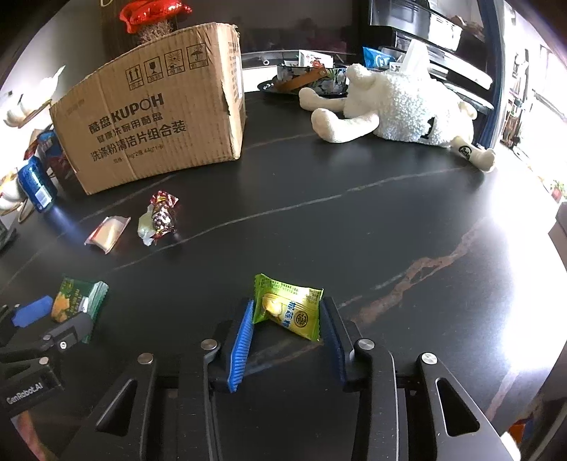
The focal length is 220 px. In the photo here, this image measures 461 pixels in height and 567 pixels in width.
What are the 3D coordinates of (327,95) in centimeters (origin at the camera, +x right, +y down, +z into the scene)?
(7.6, -28.1, 33.9)

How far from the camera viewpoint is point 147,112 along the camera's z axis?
150mm

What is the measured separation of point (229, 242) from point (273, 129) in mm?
193

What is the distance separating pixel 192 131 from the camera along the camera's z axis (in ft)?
0.585

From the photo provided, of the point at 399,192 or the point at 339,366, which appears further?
the point at 399,192

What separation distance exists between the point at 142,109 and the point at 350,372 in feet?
0.824

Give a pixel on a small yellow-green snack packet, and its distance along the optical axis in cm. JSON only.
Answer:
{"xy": [289, 309], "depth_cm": 11.7}

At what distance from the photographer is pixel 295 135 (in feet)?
0.855

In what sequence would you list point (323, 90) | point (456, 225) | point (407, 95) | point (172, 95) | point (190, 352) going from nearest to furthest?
point (190, 352), point (172, 95), point (456, 225), point (407, 95), point (323, 90)

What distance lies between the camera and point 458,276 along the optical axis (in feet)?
0.442

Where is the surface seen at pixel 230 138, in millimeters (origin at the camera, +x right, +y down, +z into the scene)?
(-55, -105, 193)

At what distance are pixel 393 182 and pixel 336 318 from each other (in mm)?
170

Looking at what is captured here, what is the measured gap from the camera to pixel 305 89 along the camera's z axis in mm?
301

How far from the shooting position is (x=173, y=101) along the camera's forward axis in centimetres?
14.9

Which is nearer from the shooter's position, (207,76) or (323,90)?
(207,76)

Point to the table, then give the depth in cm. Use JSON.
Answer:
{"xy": [354, 231], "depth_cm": 16.3}

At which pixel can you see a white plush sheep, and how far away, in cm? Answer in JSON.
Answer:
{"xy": [400, 106], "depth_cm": 21.0}

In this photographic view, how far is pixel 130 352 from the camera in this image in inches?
4.18

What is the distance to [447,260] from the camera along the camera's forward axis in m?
0.144

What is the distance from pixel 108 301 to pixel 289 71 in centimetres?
44.6
